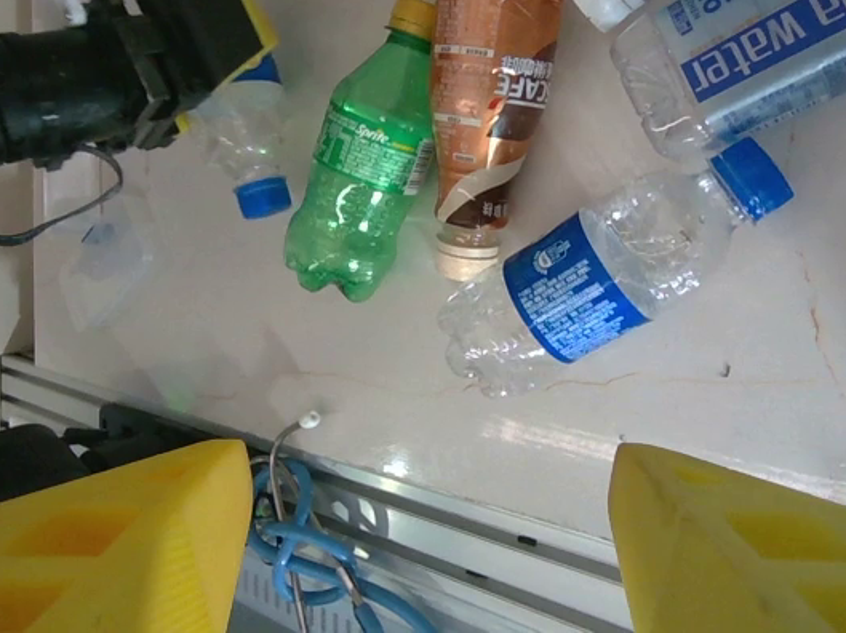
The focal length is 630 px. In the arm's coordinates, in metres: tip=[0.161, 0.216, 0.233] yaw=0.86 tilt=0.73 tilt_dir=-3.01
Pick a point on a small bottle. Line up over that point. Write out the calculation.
Small bottle: at (643, 248)
Going straight down, the gripper lands at: (709, 324)
Gap right in the image ≈ -0.015 m
Gap up in the image ≈ 0.033 m
Image right, in the arm's axes = (cos(yaw), sin(yaw)) = (cos(0.86), sin(0.86)) = (0.652, 0.758)
Image up, in the arm's axes = (-sin(yaw), cos(yaw)) = (-0.758, 0.652)
Move = gap right × image right + gap up × image up = -0.015 × (0.652, 0.758) + 0.033 × (-0.758, 0.652) = (-0.035, 0.010) m
Target = tip + move = (0.161, 0.216) + (-0.035, 0.010) = (0.126, 0.226) m
Length of the move = √((-0.035)² + 0.010²) = 0.036 m
Lined up to begin with (within 0.02 m)? 0.036 ≥ 0.02, so no
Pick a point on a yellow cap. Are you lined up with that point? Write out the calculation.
Yellow cap: at (413, 16)
Going straight down, the gripper lands at: (709, 324)
Gap right in the image ≈ -0.128 m
Gap up in the image ≈ 0.147 m
Image right, in the arm's axes = (cos(yaw), sin(yaw)) = (cos(0.86), sin(0.86)) = (0.652, 0.758)
Image up, in the arm's axes = (-sin(yaw), cos(yaw)) = (-0.758, 0.652)
Move = gap right × image right + gap up × image up = -0.128 × (0.652, 0.758) + 0.147 × (-0.758, 0.652) = (-0.195, -0.001) m
Target = tip + move = (0.161, 0.216) + (-0.195, -0.001) = (-0.034, 0.215) m
Length of the move = √((-0.195)² + (-0.001)²) = 0.195 m
Lined up (within 0.02 m)? 0.195 ≥ 0.02, so no
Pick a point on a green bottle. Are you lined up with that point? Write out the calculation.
Green bottle: at (373, 149)
Going straight down, the gripper lands at: (709, 324)
Gap right in the image ≈ -0.144 m
Gap up in the image ≈ 0.082 m
Image right, in the arm's axes = (cos(yaw), sin(yaw)) = (cos(0.86), sin(0.86)) = (0.652, 0.758)
Image up, in the arm's axes = (-sin(yaw), cos(yaw)) = (-0.758, 0.652)
Move = gap right × image right + gap up × image up = -0.144 × (0.652, 0.758) + 0.082 × (-0.758, 0.652) = (-0.156, -0.056) m
Target = tip + move = (0.161, 0.216) + (-0.156, -0.056) = (0.005, 0.160) m
Length of the move = √((-0.156)² + (-0.056)²) = 0.166 m
Lined up (within 0.02 m)? 0.166 ≥ 0.02, so no
